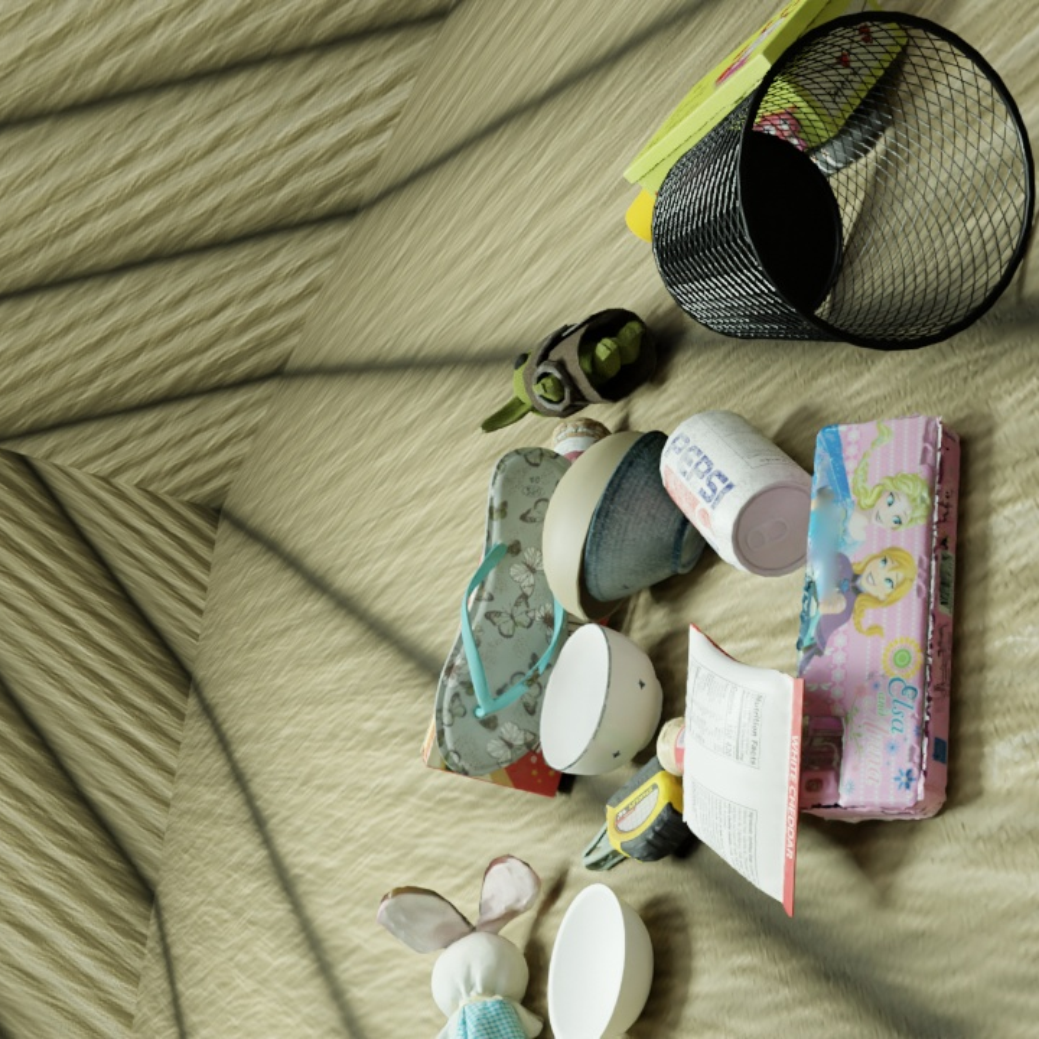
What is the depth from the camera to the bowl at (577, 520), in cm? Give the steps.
Opposite edges: (606, 435), (577, 620)
Physical span across the view ≈ 14.4 cm
Span in the image = sqrt((606 - 577)^2 + (620 - 435)^2) = 187 px
Focal length ≈ 1320 px
Depth = focal length * physical span / span in the image = 1320 * 14.4 / 187 = 101.6 cm
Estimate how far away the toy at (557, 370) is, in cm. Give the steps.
Opposite edges: (479, 427), (655, 352)
Physical span across the view ≈ 17.3 cm
Span in the image = sqrt((655 - 479)^2 + (427 - 352)^2) = 191 px
Depth = focal length * physical span / span in the image = 1320 * 17.3 / 191 = 119.6 cm
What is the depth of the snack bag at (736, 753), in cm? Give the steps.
Opposite edges: (692, 626), (789, 915)
Physical span across the view ≈ 17.6 cm
Span in the image = sqrt((789 - 692)^2 + (915 - 626)^2) = 305 px
Depth = focal length * physical span / span in the image = 1320 * 17.6 / 305 = 76.2 cm
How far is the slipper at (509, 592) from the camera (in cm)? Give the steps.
Opposite edges: (550, 449), (474, 776)
Physical span across the view ≈ 26.6 cm
Span in the image = sqrt((550 - 474)^2 + (776 - 449)^2) = 336 px
Depth = focal length * physical span / span in the image = 1320 * 26.6 / 336 = 104.5 cm
